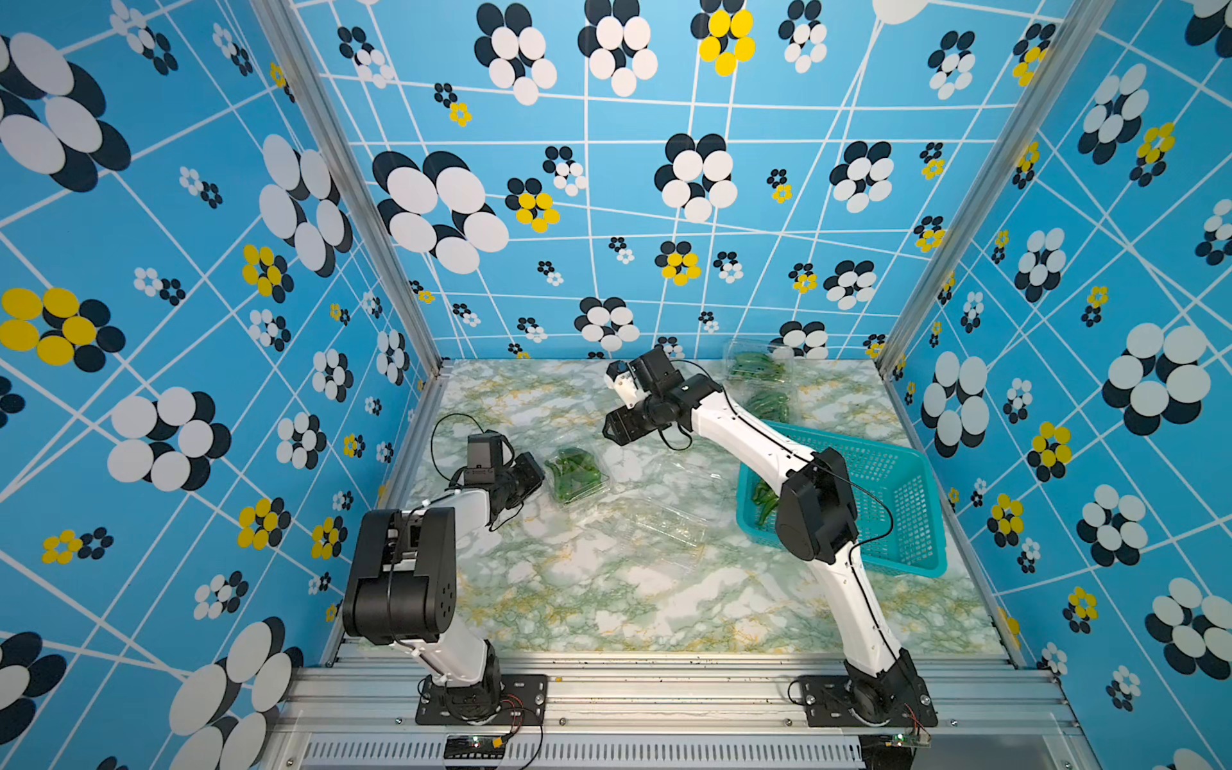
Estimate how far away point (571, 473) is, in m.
0.986
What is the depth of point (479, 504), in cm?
67.4
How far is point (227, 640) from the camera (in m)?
0.649
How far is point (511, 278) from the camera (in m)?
1.077
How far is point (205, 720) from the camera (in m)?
0.622
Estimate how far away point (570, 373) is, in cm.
121.4
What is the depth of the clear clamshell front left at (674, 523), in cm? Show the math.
Endpoints: (638, 506), (709, 540)
Real size ≈ 15.8 cm
Size in the image = √((709 − 638)² + (540 − 506)²) = 79 px
Focal length ≈ 470 px
Distance from the camera = focal length × real size / size in the image = 470 × 15.8 / 79 = 94.0 cm
